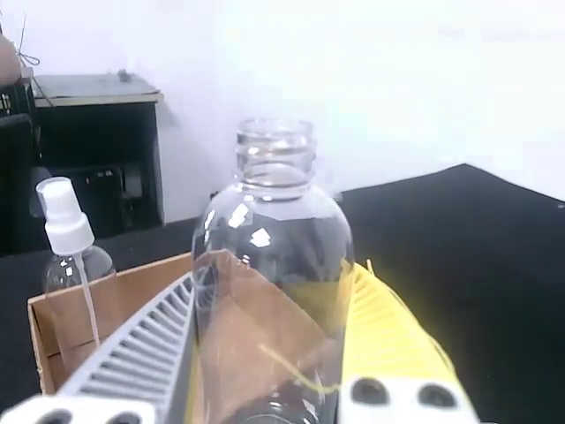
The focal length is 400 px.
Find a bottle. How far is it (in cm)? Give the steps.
Position in the image: (274, 245)
Endpoints: (193, 271), (351, 271)
Apparent size = 351 − 193 = 158 px
Real size ≈ 4.1 cm
Depth = focal length × real size / apparent size = 400 × 4.1 / 158 = 10.4 cm
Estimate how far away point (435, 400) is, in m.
0.08
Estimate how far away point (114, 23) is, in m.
1.55
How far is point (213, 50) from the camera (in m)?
1.61
